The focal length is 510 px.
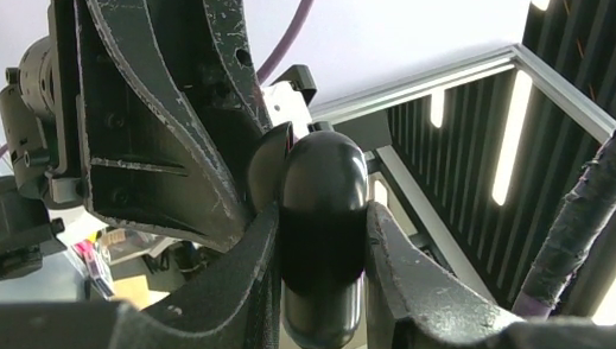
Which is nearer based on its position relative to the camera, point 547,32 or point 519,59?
point 519,59

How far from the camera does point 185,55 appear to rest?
8.22 inches

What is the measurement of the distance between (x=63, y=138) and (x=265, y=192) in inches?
3.76

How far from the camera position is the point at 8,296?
0.677m

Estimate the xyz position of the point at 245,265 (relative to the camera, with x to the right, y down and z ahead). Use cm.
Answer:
(-1.2, 1.7, 9.7)

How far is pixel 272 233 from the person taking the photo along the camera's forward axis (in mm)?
117

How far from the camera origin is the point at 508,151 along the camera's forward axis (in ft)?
10.110

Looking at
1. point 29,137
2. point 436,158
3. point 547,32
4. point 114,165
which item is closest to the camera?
point 114,165

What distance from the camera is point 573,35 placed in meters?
2.571

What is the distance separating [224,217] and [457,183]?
3.974 m

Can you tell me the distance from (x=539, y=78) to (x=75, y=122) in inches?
36.20

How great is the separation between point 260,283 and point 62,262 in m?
0.894

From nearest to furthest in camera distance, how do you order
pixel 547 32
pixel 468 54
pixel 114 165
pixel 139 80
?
pixel 139 80 → pixel 114 165 → pixel 468 54 → pixel 547 32

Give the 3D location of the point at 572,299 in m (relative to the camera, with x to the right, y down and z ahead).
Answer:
(1.624, 0.767, 3.115)

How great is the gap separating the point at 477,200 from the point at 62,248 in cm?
358.8

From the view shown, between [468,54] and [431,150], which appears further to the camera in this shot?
[431,150]

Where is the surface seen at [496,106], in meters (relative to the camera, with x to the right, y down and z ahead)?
(1.206, -0.436, 3.212)

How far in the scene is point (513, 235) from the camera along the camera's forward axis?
358.2cm

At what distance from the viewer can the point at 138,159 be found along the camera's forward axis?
19.9 cm

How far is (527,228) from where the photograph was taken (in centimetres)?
341.3

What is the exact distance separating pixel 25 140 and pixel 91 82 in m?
0.169

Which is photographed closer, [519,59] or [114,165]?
[114,165]

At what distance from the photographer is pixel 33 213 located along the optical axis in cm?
47.0
